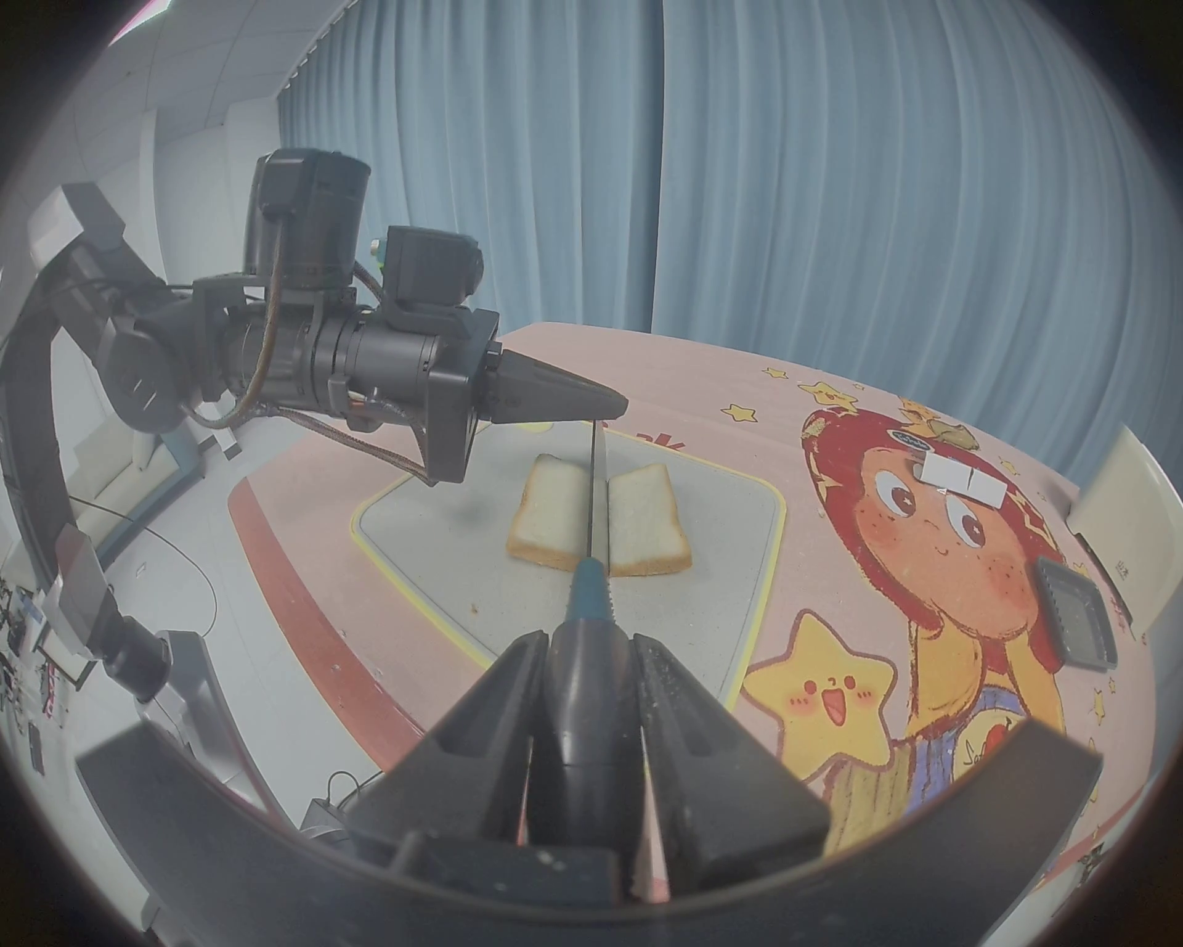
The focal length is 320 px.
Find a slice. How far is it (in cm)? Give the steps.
Location: (647, 541)
Endpoints: (609, 523), (678, 517)
Size in the image = sqrt((678 - 609)**2 + (523 - 517)**2) = 69 px
Physical size ~ 4.0 cm
Distance = focal length * physical size / size in the image = 320 * 4.0 / 69 = 18.6 cm
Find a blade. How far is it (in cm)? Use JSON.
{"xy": [597, 498], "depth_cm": 19.5}
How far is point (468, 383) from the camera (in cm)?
10.2
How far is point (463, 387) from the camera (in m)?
0.10
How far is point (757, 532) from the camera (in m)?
0.19
